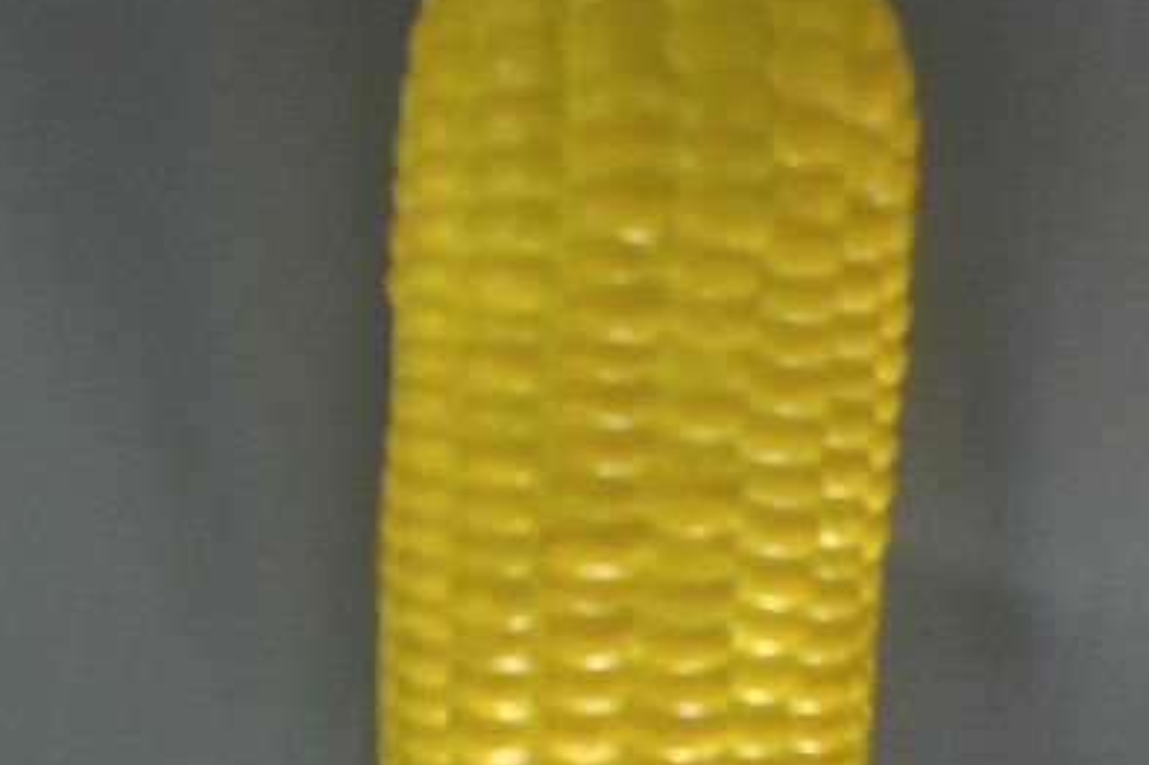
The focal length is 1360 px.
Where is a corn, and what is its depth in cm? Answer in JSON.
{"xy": [660, 139], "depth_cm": 11.2}
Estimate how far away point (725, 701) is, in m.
0.114
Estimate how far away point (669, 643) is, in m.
0.112
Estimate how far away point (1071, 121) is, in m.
0.155
